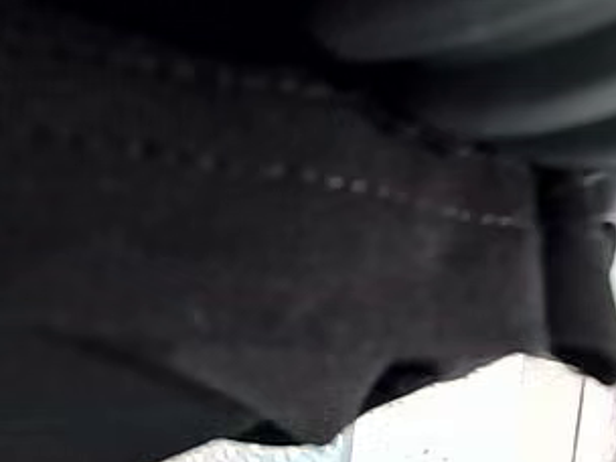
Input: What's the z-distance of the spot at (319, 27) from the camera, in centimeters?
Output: 6.9 cm.
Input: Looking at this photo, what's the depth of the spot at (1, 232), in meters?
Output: 0.060 m.
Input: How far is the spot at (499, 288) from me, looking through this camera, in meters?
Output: 0.082 m.
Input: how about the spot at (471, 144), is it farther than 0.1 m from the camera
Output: No.
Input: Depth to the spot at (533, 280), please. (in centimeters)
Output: 8.4 cm.
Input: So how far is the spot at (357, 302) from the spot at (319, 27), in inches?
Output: 1.3 in.
